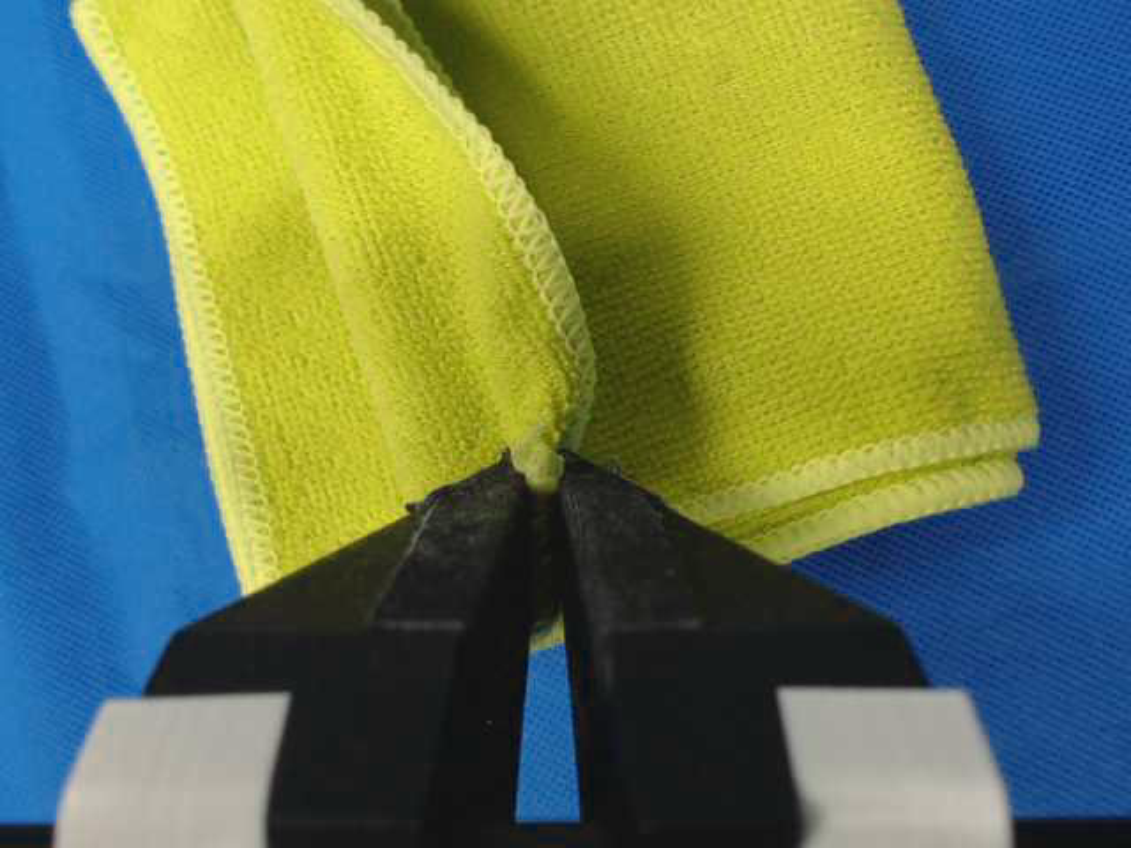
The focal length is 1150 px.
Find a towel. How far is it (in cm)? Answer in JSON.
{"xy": [728, 292], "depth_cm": 18.0}
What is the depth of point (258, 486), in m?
0.18
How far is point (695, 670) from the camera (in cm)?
8.2
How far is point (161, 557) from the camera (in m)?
0.22
